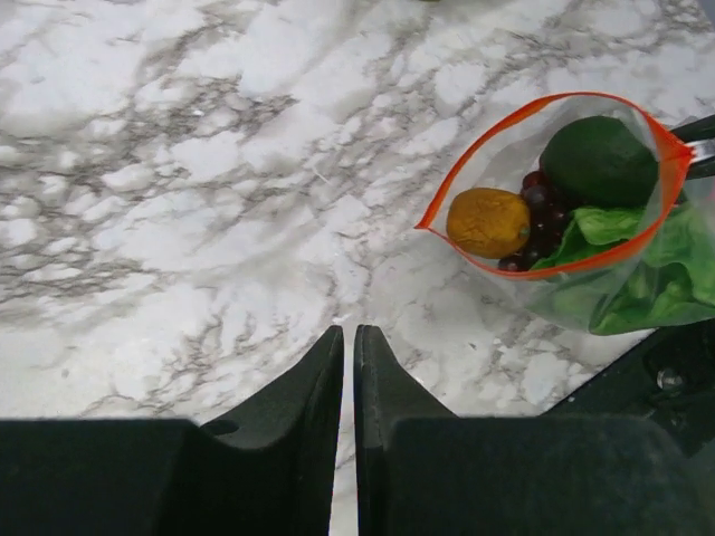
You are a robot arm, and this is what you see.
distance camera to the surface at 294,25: 0.473 metres
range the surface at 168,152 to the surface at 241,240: 0.099 metres
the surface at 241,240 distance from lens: 0.424 metres
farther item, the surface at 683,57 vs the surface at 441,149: The surface at 683,57
